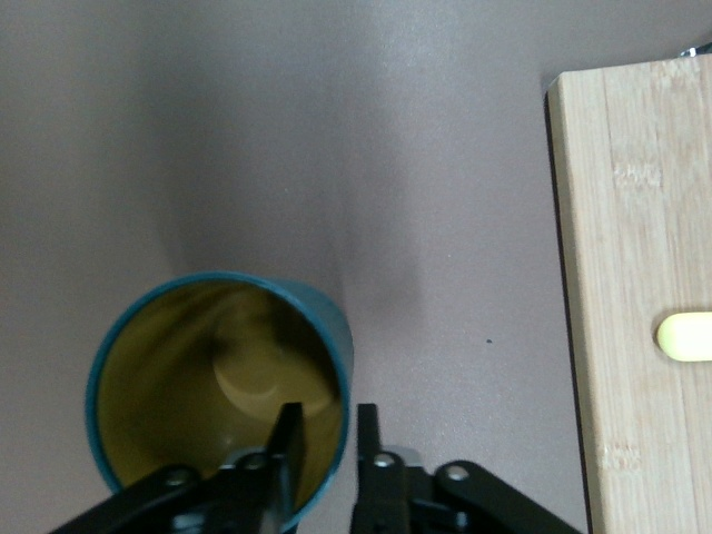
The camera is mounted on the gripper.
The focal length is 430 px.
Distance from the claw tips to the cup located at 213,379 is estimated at 74 millimeters.
